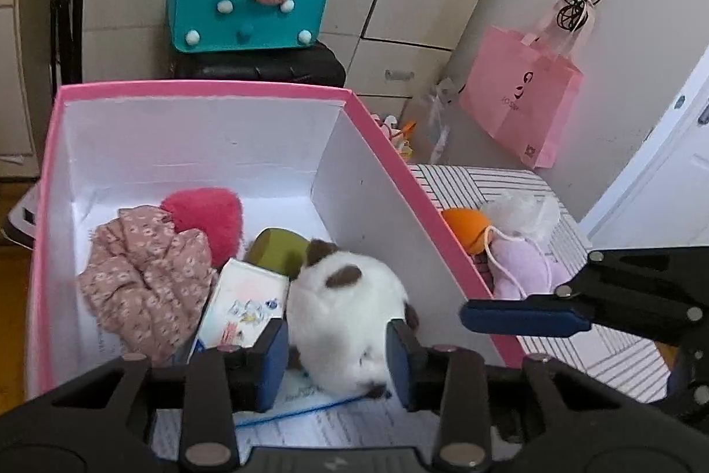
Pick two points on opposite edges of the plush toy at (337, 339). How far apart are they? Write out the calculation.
True size ≈ 7.7 cm
Endpoints: (318, 387), (370, 256)
Size in the image = √((370 - 318)² + (387 - 256)²) = 141 px
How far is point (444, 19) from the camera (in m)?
1.127
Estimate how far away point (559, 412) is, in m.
0.070
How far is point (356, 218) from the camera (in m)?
0.316
